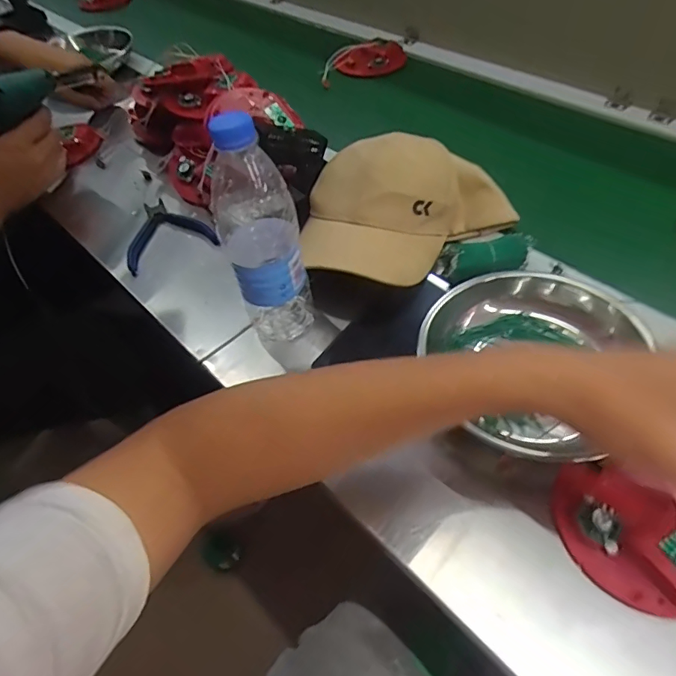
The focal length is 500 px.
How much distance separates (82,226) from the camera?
695 mm

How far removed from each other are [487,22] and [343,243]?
2.092 feet

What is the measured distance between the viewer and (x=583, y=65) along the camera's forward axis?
35.36 inches

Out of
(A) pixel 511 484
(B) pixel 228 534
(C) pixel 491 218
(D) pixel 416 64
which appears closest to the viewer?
(A) pixel 511 484

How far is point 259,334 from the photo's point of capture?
50.1 cm

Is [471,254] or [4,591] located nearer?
[4,591]

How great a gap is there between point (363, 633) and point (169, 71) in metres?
0.674

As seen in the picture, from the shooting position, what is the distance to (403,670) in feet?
1.391

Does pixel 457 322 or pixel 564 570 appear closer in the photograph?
pixel 564 570

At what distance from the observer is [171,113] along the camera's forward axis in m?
0.619

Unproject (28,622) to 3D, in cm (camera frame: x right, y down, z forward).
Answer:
(-12.5, 11.4, 19.9)

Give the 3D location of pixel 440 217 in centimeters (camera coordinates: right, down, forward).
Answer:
(10.9, -12.8, 52.8)

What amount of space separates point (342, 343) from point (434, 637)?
29.0 cm

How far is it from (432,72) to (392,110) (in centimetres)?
8.8

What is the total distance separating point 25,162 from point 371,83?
532 millimetres

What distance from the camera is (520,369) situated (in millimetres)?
285

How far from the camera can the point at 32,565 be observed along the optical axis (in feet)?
0.699

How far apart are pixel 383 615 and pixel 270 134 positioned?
0.508 m

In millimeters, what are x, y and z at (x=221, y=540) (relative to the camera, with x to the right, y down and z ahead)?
(-232, 404, 991)

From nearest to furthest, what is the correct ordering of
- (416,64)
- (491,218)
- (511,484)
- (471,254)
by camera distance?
(511,484) < (471,254) < (491,218) < (416,64)

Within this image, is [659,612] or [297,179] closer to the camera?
[659,612]

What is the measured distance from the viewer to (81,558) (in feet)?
0.719

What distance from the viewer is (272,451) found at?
0.992ft
